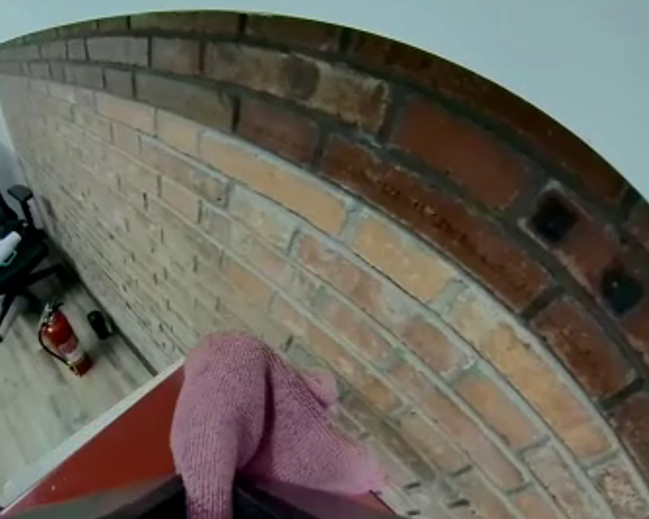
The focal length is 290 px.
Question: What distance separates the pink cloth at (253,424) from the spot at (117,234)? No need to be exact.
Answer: 85 cm

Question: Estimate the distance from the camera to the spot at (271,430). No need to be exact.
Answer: 9 cm

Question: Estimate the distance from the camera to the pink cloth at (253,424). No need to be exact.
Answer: 9 cm

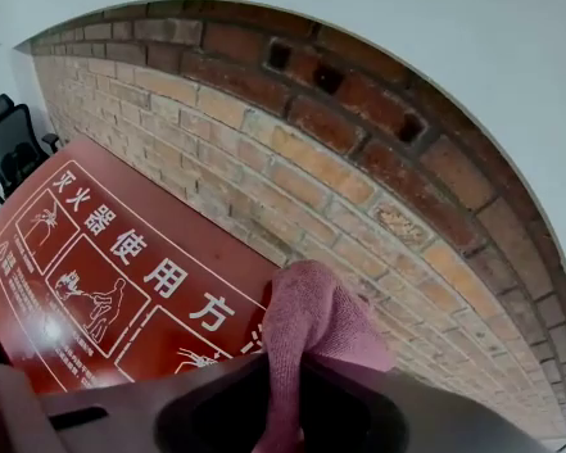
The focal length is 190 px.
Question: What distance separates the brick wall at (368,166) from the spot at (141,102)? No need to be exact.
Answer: 56 cm

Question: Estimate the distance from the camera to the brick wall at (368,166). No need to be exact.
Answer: 26 cm

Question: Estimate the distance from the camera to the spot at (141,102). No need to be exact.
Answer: 41 cm

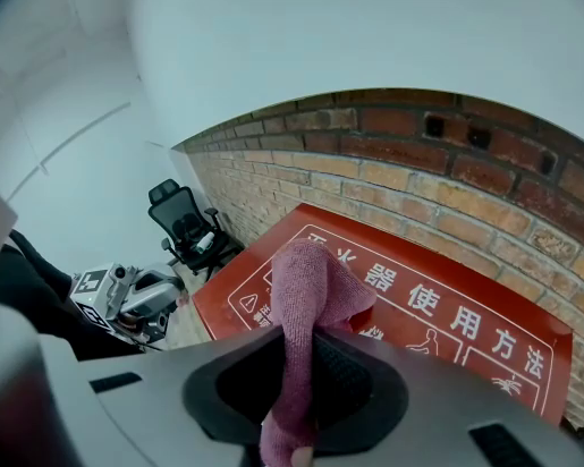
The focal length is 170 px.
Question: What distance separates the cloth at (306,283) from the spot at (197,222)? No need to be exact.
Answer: 194 cm

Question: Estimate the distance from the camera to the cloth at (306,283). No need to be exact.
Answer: 10 cm

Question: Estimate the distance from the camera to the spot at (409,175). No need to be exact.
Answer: 29 cm

